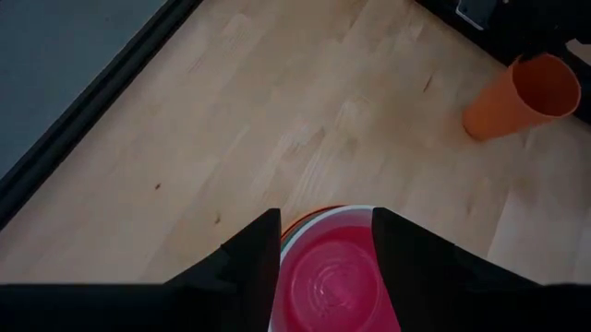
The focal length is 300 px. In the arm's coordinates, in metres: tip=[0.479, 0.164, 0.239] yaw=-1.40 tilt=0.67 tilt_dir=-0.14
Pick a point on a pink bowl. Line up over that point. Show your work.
Pink bowl: at (330, 276)
Spot straight below the gripper: (258, 244)
Offset right in the image ≈ 0.063 m
Offset up in the image ≈ -0.029 m
Image right, in the arm's axes = (cos(yaw), sin(yaw)) = (cos(-1.40), sin(-1.40)) = (0.170, -0.985)
Image up, in the arm's axes = (-sin(yaw), cos(yaw)) = (0.985, 0.170)
Move = offset right · image right + offset up · image up = 0.063 · (0.170, -0.985) + (-0.029) · (0.985, 0.170) = (-0.018, -0.067) m
New position = tip + move = (0.479, 0.164) + (-0.018, -0.067) = (0.461, 0.097) m
Length of the move = √((-0.018)² + (-0.067)²) = 0.069 m
Lined up before moving (within 0.02 m)? 0.069 ≥ 0.02, so no
